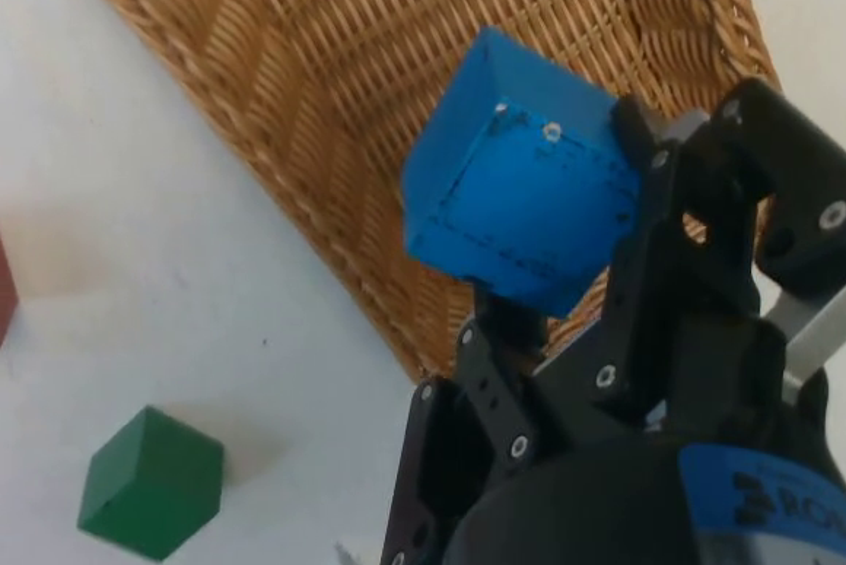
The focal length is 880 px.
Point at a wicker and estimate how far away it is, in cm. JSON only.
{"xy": [315, 60], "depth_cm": 35.7}
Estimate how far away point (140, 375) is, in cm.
45.6
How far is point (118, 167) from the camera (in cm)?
38.6
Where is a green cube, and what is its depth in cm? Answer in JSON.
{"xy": [153, 482], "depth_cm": 43.5}
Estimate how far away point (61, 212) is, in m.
0.394
